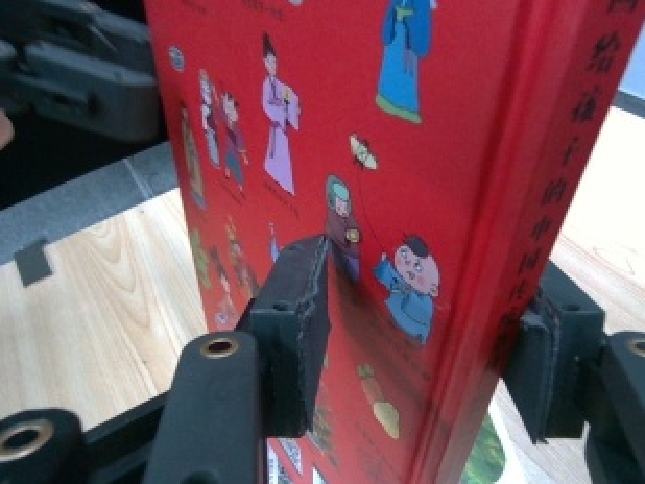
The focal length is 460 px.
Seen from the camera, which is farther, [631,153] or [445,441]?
[631,153]

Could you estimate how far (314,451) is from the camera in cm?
17.5

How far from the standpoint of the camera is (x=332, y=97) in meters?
0.078

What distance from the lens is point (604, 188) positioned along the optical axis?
35.0 cm

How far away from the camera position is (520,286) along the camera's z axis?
0.068 metres

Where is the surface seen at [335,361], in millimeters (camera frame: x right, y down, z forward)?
(4, 31, 117)

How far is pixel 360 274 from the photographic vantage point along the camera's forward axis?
88 mm

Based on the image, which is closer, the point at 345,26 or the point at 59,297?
the point at 345,26

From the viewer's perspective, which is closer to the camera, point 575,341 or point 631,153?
point 575,341

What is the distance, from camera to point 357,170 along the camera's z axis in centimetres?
7.8

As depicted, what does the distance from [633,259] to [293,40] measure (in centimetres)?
31.4

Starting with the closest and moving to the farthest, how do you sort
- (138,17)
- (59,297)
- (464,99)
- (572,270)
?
(464,99), (572,270), (59,297), (138,17)

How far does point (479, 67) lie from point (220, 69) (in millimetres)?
104

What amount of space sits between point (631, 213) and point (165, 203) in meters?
0.388

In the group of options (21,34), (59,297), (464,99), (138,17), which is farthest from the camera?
(138,17)

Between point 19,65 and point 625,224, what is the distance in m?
0.369

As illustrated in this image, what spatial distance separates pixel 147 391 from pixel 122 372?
25 mm

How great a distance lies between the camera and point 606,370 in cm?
6.2

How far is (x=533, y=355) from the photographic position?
0.071 m

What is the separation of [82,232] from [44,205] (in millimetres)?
1421

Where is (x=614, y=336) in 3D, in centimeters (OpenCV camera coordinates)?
(4.4, 1.4, 6.4)

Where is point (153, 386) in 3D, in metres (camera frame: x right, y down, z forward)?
(-0.102, 0.089, 0.287)

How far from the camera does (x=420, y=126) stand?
61 mm
